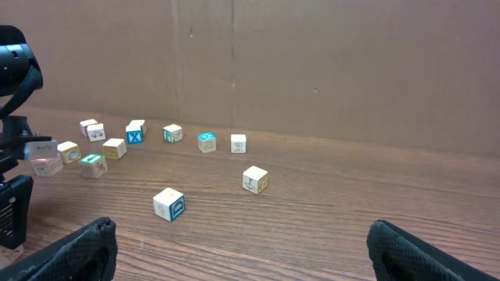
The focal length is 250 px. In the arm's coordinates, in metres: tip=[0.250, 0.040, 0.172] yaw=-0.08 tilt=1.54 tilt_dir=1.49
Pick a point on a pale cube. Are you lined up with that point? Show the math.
Pale cube: pixel (169, 204)
Where the gripper would land if it went straight down: below the image
Offset right in the image ≈ -0.101 m
Offset up in the image ≈ 0.195 m
Image right, in the arm's axes = (cos(yaw), sin(yaw)) = (cos(-0.08), sin(-0.08)) = (0.997, -0.080)
Image up, in the arm's axes = (-sin(yaw), cos(yaw)) = (0.080, 0.997)
Move = offset right · image right + offset up · image up = -0.101 · (0.997, -0.080) + 0.195 · (0.080, 0.997) = (-0.085, 0.202) m
Goal = tip + move = (0.250, 0.040) + (-0.085, 0.202) = (0.165, 0.242) m
Length of the move = √((-0.085)² + 0.202²) = 0.219 m
Lined up (within 0.02 m)? 0.219 ≥ 0.02, so no
